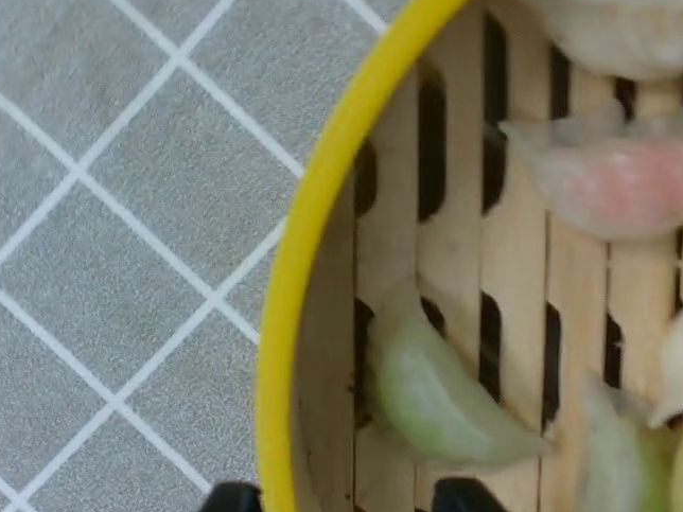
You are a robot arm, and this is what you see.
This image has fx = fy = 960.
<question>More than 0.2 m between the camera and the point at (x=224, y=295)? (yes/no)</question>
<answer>Yes.</answer>
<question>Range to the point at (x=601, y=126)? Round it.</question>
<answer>Maybe 0.20 m.</answer>
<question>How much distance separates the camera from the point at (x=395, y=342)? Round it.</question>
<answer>It's roughly 0.21 m from the lens.</answer>
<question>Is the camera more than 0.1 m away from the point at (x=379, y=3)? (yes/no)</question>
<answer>Yes.</answer>
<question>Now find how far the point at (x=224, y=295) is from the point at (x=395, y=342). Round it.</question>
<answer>It's about 0.05 m.</answer>
